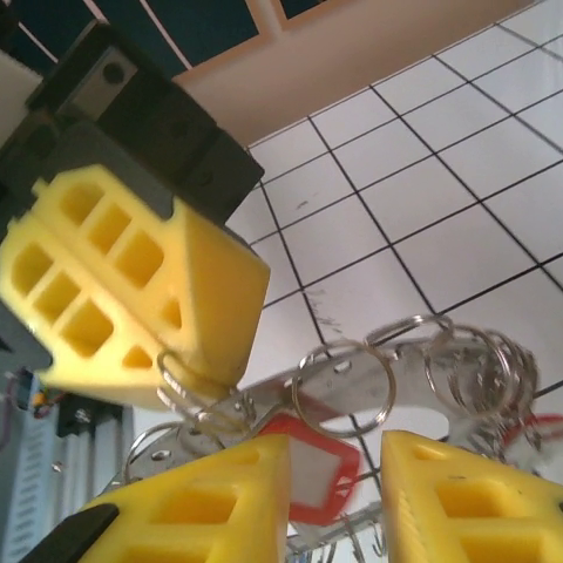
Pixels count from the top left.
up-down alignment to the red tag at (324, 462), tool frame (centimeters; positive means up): -1.7
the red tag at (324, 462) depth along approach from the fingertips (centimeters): 1.4
